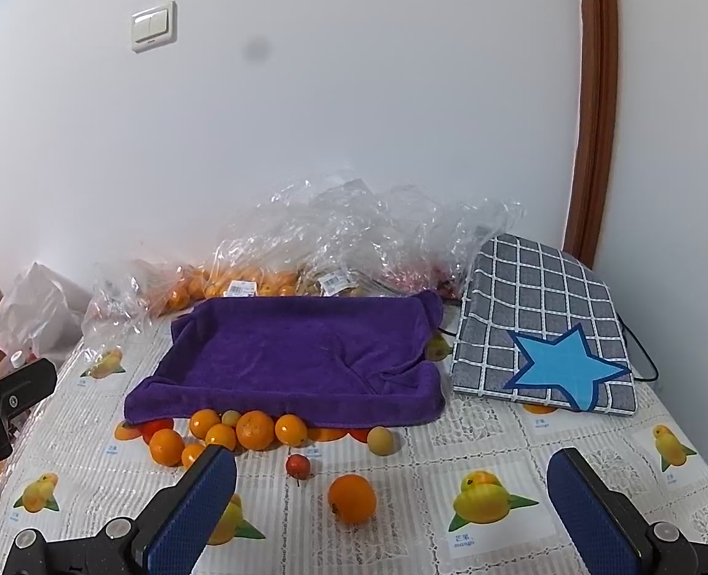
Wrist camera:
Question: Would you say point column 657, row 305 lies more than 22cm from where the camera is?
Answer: yes

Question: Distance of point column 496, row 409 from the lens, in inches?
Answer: Close to 15.2in.

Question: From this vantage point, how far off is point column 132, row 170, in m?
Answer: Around 0.626m.

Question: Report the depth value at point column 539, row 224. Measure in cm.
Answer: Looks like 70.8cm.

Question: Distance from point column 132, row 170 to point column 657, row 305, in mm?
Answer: I get 975mm.

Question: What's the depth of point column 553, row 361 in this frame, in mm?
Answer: About 419mm from the camera.

